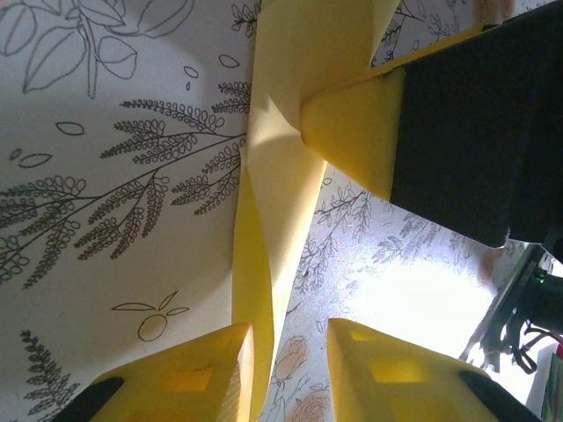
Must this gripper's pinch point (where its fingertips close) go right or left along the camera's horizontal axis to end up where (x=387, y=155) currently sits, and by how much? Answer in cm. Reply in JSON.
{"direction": "right", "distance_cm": 2.6}

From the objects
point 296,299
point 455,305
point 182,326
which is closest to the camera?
point 182,326

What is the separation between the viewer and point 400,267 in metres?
0.19

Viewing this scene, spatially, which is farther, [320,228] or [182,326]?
[320,228]

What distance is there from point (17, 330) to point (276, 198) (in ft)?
0.26

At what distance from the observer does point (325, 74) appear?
12.3 centimetres

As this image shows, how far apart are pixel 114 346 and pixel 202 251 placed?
35mm

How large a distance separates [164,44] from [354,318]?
0.14 metres

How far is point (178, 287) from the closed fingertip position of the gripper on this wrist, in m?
0.04

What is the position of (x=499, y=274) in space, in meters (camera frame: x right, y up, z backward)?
(0.210, -0.062, -0.332)

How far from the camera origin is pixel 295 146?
120 mm

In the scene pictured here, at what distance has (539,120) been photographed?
82 mm

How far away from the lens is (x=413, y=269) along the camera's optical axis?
0.20m

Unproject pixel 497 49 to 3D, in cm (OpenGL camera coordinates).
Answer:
(4.8, 3.6, -7.6)

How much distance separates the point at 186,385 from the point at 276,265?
55 mm

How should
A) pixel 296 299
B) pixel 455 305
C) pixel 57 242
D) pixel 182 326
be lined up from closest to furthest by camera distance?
pixel 57 242 → pixel 182 326 → pixel 296 299 → pixel 455 305

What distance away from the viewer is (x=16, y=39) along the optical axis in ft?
0.23

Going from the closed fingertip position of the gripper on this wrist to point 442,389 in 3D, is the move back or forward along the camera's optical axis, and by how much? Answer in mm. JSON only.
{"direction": "back", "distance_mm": 35}

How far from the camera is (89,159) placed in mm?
82

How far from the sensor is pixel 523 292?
1.215 ft

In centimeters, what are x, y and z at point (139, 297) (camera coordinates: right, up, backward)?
(-4.1, -2.4, -9.6)

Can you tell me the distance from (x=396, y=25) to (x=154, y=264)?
0.14 metres

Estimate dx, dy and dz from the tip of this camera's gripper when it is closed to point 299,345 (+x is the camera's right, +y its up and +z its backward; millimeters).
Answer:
(5, -23, -52)

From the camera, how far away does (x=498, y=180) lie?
0.09 metres

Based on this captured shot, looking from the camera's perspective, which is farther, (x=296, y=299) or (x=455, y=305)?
(x=455, y=305)

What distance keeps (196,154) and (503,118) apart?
80 mm
